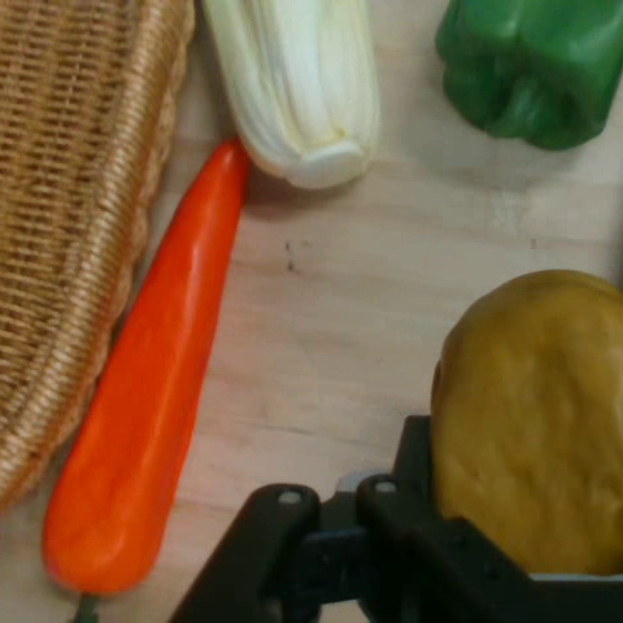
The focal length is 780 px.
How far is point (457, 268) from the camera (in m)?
0.30
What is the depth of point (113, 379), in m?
0.29
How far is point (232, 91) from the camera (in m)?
0.28
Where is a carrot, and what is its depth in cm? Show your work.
Pixel: (110, 500)
Endpoints: (85, 593), (205, 164)
Span in the image = √((205 − 85)² + (593 − 164)²) = 445 px
Physical span ≈ 16.1 cm
Distance from the camera = focal length × physical span / span in the image = 780 × 16.1 / 445 = 28.2 cm
